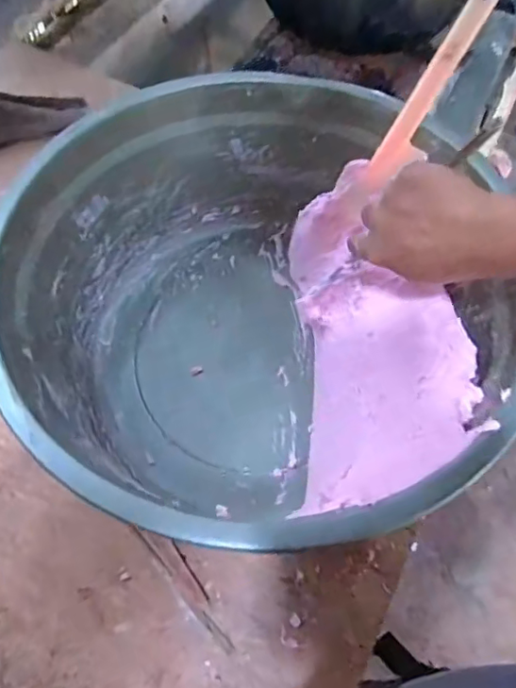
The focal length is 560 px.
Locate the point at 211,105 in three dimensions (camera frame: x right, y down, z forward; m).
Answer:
(-0.044, -0.226, 0.516)

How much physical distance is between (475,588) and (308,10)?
1192 millimetres

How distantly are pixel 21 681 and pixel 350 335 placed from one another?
0.376 meters

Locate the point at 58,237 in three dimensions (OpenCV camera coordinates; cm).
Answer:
(-17.5, -9.4, 48.0)

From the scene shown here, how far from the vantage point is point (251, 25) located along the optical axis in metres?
1.205

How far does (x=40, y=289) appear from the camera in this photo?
46.3 centimetres

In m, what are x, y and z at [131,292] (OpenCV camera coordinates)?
(-0.136, -0.056, 0.591)

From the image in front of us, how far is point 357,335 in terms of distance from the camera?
1.630ft

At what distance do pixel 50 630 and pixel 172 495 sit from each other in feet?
0.443

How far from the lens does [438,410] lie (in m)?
0.405

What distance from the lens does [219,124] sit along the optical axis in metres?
0.532

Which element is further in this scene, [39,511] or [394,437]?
[39,511]

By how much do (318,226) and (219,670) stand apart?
379 mm

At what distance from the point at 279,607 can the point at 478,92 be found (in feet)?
3.471

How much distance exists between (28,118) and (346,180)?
395 millimetres

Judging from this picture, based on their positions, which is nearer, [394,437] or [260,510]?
[394,437]

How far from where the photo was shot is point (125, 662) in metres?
0.432

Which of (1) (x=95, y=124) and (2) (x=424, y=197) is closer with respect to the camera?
(2) (x=424, y=197)

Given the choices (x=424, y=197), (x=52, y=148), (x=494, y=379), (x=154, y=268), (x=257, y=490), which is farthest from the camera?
(x=154, y=268)

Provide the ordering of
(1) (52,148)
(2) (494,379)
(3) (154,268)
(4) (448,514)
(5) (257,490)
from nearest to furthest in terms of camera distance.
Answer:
1. (2) (494,379)
2. (1) (52,148)
3. (5) (257,490)
4. (3) (154,268)
5. (4) (448,514)

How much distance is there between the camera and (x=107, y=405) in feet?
1.724

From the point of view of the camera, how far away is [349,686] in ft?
1.422

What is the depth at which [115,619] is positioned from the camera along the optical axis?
445 mm
